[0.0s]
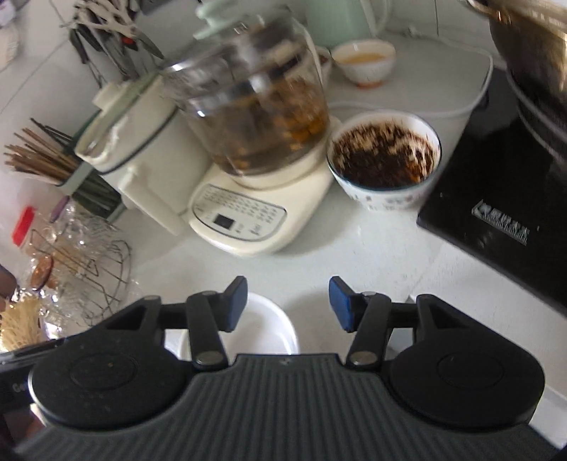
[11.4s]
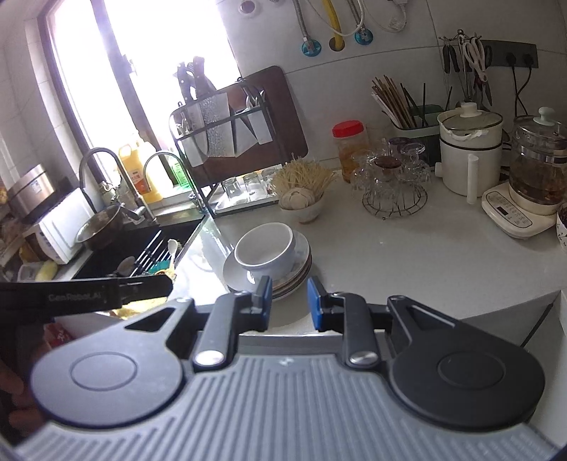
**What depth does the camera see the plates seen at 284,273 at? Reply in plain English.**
The photo places the plates seen at 284,273 at a depth of 0.479 meters.

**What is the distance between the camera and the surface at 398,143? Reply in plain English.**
Seen from the camera, the surface at 398,143 lies at a depth of 0.604 meters.

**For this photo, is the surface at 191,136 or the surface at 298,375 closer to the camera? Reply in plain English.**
Between the surface at 191,136 and the surface at 298,375, the one more in the foreground is the surface at 298,375.

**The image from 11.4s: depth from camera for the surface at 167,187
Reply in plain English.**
From the lens, the surface at 167,187 is about 1.146 meters away.

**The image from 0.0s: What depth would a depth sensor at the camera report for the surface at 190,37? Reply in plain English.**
The distance between the lens and the surface at 190,37 is 0.485 meters.

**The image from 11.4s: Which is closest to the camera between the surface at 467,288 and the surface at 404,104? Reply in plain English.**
Of the two, the surface at 467,288 and the surface at 404,104, the one nearest the camera is the surface at 467,288.

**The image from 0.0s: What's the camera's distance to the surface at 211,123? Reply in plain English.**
The surface at 211,123 lies at roughly 0.248 meters from the camera.

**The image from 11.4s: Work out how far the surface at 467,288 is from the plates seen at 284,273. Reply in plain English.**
The direct distance between the surface at 467,288 and the plates seen at 284,273 works out to 0.339 meters.

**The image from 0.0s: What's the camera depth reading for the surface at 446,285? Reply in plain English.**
The z-distance from the camera to the surface at 446,285 is 0.217 meters.

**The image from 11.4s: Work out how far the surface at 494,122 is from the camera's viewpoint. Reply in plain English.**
The surface at 494,122 is at a depth of 0.420 meters.

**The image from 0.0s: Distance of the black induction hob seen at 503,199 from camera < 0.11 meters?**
No

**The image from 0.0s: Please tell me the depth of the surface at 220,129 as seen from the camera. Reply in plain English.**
The distance from the camera to the surface at 220,129 is 0.252 meters.

